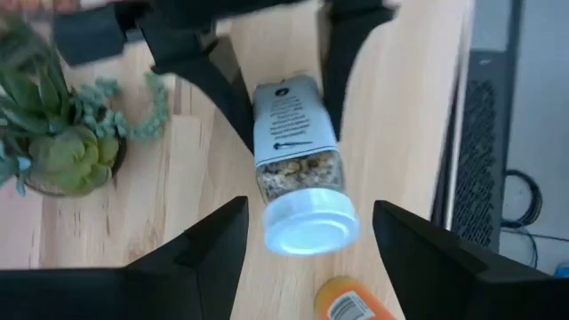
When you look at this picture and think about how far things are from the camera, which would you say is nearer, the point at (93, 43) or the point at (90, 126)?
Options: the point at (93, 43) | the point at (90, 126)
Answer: the point at (93, 43)
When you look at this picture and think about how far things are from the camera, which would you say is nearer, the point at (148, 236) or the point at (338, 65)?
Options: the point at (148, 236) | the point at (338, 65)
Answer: the point at (338, 65)
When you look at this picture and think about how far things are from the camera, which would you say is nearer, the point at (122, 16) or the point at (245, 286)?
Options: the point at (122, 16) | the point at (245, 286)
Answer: the point at (122, 16)
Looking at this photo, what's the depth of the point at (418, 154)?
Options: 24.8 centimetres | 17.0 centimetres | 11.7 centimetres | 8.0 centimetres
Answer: 24.8 centimetres
